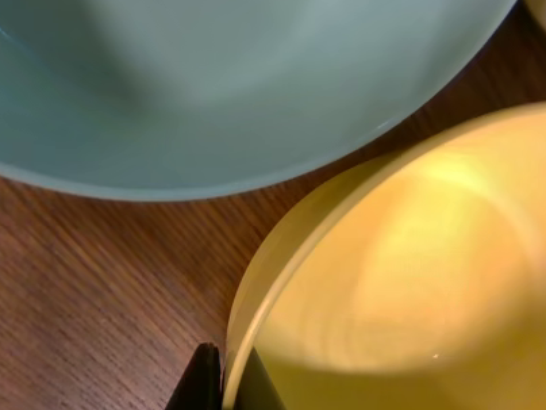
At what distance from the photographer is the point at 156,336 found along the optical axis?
0.363ft

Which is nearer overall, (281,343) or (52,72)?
(52,72)

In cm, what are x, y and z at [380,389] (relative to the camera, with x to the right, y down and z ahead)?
(3.2, 5.5, 13.3)

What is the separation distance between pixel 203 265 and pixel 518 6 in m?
0.109

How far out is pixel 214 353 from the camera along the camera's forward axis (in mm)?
86

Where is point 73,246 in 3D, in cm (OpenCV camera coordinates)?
(-4.8, 1.0, 10.1)

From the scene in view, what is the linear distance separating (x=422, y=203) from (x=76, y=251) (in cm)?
9.1

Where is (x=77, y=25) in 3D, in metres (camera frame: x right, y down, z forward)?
(-0.043, -0.039, 0.092)

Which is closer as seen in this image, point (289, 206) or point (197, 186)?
point (197, 186)

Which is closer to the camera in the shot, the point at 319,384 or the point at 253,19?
the point at 253,19

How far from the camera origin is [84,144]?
0.070 meters

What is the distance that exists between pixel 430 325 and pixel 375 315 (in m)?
0.019

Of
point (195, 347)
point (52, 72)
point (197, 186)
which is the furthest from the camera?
point (195, 347)

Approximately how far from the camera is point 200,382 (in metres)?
0.073

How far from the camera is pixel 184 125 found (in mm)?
93

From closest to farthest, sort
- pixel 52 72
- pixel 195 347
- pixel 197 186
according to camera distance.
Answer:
pixel 197 186, pixel 52 72, pixel 195 347

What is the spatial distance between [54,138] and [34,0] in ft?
0.137

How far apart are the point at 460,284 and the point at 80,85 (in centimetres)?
11.7

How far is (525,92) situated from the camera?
5.14 inches

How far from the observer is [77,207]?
3.92 inches

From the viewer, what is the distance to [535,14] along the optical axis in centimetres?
12.4

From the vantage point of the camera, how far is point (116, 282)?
0.345ft
